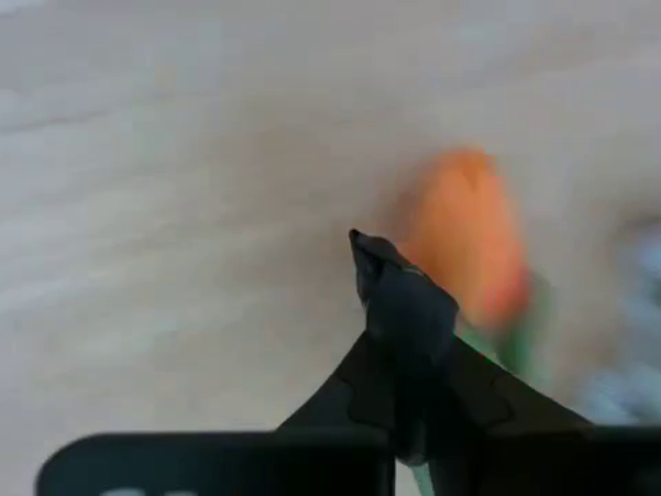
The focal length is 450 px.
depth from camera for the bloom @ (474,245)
12.8 centimeters
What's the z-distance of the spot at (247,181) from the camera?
13.0 centimeters
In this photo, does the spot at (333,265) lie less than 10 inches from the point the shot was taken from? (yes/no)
yes
